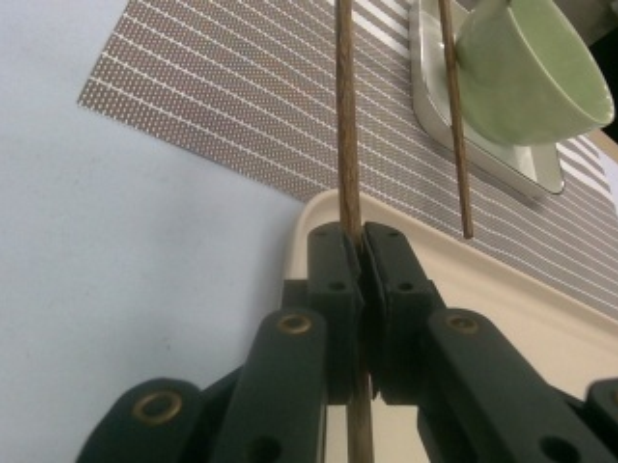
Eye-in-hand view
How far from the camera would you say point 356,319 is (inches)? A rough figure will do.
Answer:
3 in
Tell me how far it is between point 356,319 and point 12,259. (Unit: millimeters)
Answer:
102 mm
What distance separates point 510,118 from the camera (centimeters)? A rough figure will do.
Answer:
27 cm
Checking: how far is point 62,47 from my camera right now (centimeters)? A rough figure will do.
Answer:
15 cm
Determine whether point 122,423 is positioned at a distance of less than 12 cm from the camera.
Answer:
Yes
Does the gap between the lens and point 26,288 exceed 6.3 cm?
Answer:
Yes
